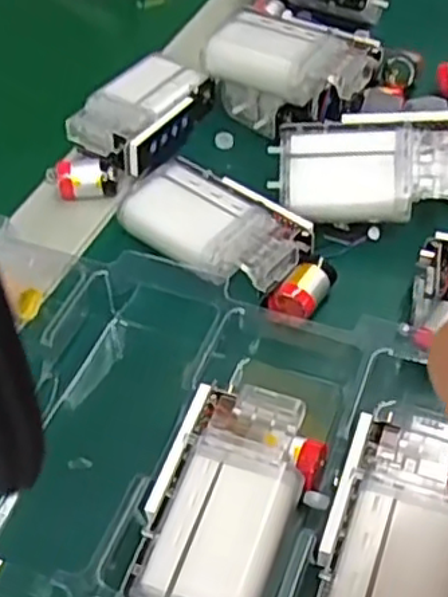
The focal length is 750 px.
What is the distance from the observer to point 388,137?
0.324 meters

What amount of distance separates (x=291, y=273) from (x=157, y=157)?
101 mm

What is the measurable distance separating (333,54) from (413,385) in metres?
0.171

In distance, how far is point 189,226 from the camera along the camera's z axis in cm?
32.3

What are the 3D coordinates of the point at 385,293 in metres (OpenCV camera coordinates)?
(0.070, -0.001, 0.324)

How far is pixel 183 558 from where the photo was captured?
0.712ft

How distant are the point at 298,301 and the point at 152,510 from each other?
0.108 m

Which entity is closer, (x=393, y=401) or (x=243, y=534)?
(x=243, y=534)

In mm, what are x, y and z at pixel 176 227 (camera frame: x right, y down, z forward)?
(-20, -29, 325)

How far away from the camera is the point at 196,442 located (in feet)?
0.790

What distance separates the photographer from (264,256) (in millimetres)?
307

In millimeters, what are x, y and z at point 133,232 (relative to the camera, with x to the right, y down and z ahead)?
(-39, -27, 338)

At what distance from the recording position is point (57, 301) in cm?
31.6

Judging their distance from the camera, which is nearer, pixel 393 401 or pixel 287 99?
pixel 393 401

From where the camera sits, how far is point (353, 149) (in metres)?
0.327

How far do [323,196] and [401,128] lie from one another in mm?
43

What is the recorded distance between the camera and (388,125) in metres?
0.325

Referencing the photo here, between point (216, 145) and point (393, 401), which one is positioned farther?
point (216, 145)

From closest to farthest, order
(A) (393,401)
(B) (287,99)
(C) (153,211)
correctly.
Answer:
(A) (393,401) → (C) (153,211) → (B) (287,99)

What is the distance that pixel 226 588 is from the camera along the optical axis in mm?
212

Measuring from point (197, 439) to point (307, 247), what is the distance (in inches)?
4.31

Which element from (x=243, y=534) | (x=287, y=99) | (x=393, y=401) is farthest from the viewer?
(x=287, y=99)

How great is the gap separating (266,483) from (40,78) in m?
1.777
